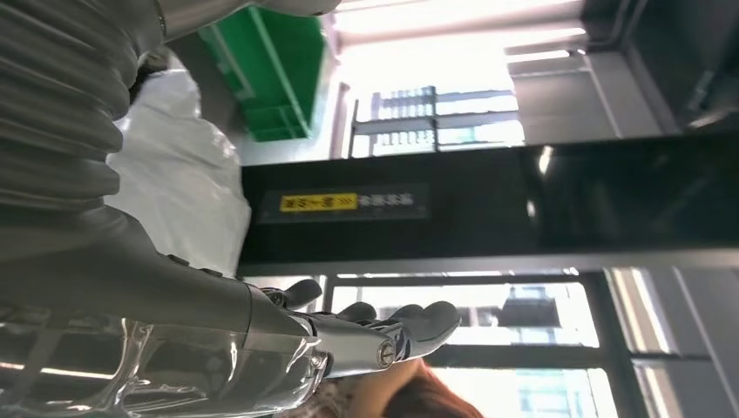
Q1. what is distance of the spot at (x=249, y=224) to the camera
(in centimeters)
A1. about 43.1 cm

